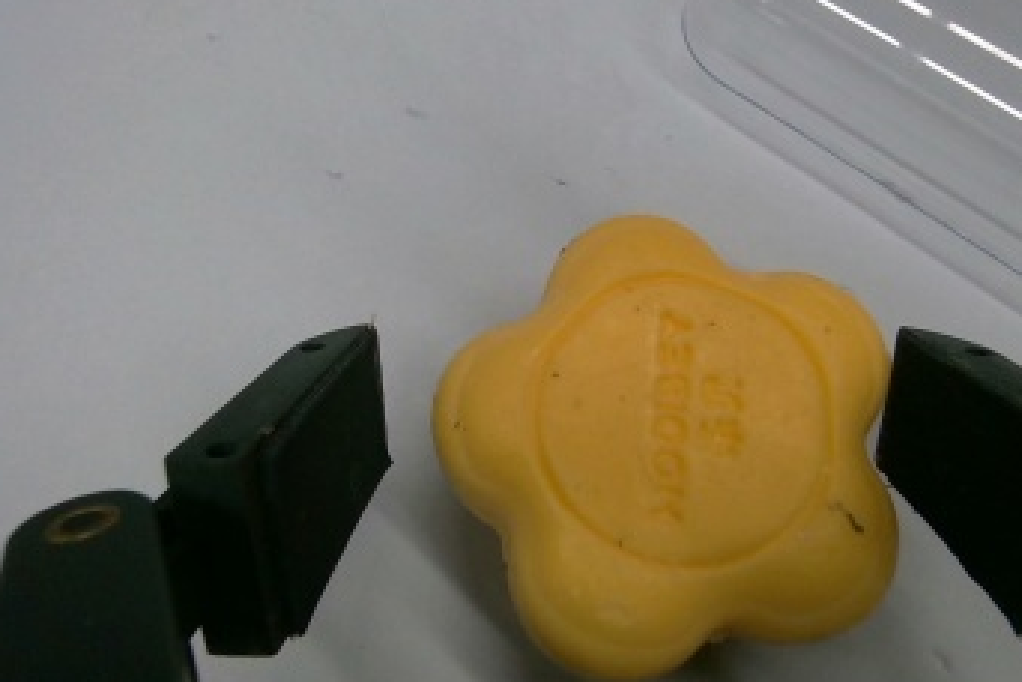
how wide would u say the flower-shaped yellow soap near column 652, row 414 is
Give it in cm. -> 5.8 cm
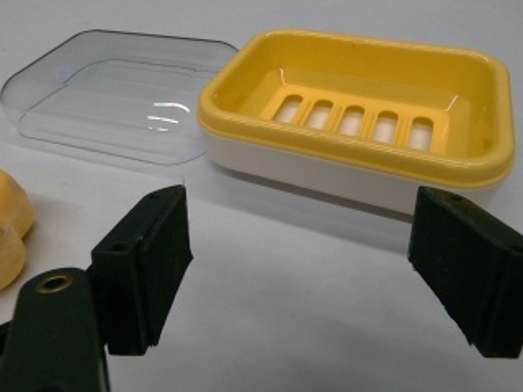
how wide would u say the yellow soap dish near column 357, row 118 is
Give it in cm. -> 12.3 cm
